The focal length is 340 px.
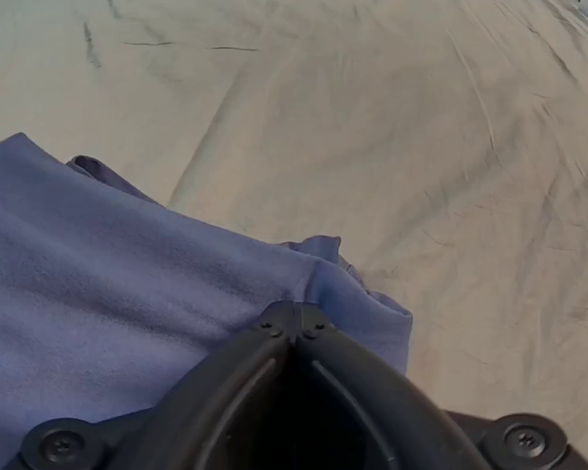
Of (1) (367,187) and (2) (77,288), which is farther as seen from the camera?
(1) (367,187)

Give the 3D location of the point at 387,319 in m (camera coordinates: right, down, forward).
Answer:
(0.035, 0.033, 0.126)

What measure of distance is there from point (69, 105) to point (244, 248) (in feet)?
0.717

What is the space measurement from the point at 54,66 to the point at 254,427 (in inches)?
14.74

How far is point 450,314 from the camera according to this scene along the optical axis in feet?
0.471

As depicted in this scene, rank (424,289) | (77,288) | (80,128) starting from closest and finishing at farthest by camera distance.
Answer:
1. (77,288)
2. (424,289)
3. (80,128)

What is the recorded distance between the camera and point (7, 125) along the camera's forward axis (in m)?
0.214

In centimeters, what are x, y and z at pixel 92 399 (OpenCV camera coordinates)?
(-7.5, 6.7, 10.7)

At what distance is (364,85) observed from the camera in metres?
0.237

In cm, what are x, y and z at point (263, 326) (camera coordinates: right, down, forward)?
(-0.9, 2.6, 9.5)

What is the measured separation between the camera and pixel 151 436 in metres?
0.054

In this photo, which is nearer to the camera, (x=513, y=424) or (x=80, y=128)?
(x=513, y=424)

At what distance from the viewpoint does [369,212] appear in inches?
6.86

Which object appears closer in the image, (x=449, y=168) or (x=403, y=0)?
(x=449, y=168)

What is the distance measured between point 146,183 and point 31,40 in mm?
377

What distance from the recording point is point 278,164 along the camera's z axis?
19.2 centimetres

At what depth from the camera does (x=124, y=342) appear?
118mm

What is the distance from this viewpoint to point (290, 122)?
212 millimetres

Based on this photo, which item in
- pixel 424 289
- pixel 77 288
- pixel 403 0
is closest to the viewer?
pixel 77 288

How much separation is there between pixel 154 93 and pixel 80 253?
0.161 meters

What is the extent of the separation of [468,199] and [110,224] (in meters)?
0.186

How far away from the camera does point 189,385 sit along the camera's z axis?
0.227 feet

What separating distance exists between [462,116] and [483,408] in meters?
0.196
